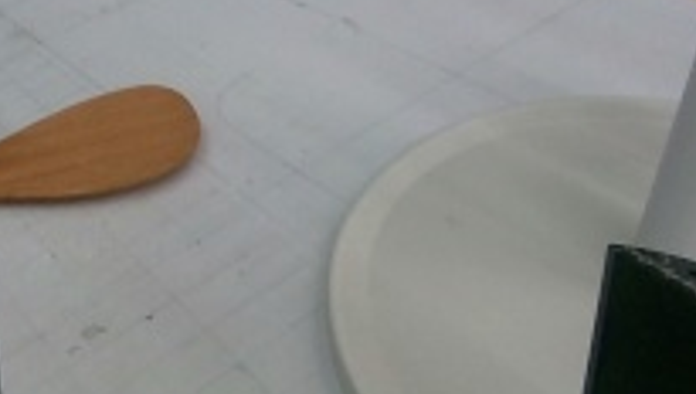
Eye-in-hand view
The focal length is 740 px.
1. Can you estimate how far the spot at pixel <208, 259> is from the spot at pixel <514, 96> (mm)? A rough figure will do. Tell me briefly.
Roughly 161 mm in a straight line.
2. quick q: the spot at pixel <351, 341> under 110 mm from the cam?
no
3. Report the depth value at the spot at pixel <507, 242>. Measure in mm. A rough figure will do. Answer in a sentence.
I'd say 268 mm.
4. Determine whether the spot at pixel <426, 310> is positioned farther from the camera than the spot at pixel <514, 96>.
no
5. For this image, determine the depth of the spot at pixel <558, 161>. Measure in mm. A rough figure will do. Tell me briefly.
Roughly 300 mm.
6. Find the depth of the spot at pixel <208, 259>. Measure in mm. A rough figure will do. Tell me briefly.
Maybe 278 mm.
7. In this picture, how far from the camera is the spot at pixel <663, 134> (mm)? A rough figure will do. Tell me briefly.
Approximately 310 mm.
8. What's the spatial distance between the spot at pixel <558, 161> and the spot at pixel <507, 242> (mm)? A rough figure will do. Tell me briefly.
Estimated: 49 mm.
